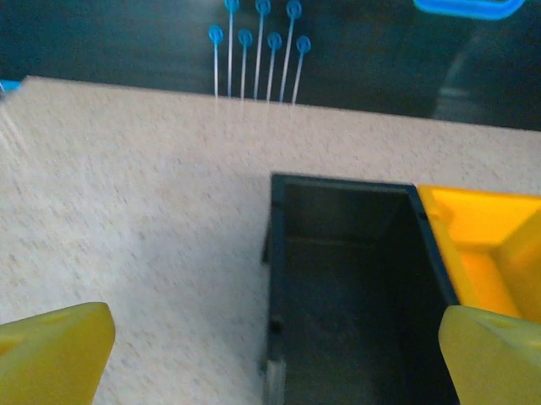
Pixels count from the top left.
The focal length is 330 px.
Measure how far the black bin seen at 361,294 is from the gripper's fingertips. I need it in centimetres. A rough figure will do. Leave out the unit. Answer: 21
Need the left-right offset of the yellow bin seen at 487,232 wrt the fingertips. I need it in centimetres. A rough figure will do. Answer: right by 20
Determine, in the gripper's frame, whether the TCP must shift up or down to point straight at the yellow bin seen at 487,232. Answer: down
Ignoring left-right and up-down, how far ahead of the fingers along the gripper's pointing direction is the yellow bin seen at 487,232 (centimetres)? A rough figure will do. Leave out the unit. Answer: 19
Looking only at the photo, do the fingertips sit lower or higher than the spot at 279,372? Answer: higher
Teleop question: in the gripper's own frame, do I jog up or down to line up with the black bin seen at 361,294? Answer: down
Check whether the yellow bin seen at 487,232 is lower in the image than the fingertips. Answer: no
